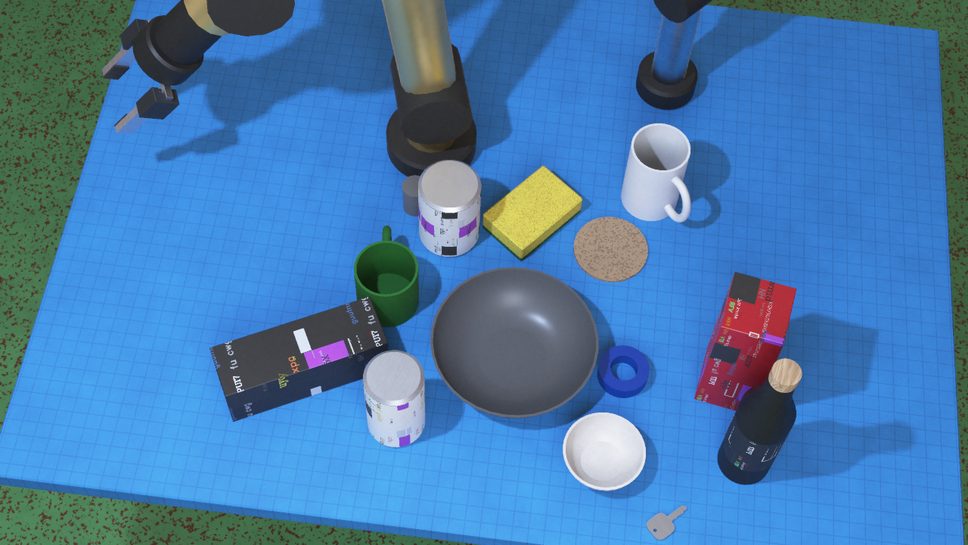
The sponge at (x=532, y=213) lies at roughly 1.74 m from the camera.
From the look of it, the surface at (x=751, y=484) is 1.60 m from the camera.
The estimated distance from the box at (x=745, y=340) to the mug at (x=653, y=185) is 0.28 m.
The distance between the lens and the box at (x=745, y=340) is 1.50 m.
Comparing the surface at (x=283, y=31) and the surface at (x=743, y=475), the more distant object is the surface at (x=283, y=31).
